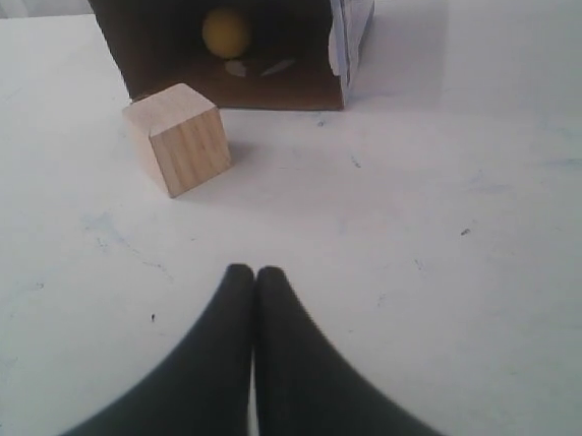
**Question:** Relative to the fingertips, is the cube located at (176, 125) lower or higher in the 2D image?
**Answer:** Higher

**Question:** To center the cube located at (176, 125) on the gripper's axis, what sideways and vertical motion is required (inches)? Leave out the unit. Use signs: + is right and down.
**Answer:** [-2.2, 1.1]

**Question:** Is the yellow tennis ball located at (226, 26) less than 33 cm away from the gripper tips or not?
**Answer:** No

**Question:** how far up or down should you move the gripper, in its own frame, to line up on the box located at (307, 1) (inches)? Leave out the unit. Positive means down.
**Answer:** -2.3

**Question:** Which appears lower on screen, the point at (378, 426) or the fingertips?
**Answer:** The point at (378, 426)

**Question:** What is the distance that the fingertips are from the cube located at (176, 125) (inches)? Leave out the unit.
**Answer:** 10.6

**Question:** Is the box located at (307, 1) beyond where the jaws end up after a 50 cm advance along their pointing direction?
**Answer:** No

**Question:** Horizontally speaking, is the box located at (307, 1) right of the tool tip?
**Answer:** Yes

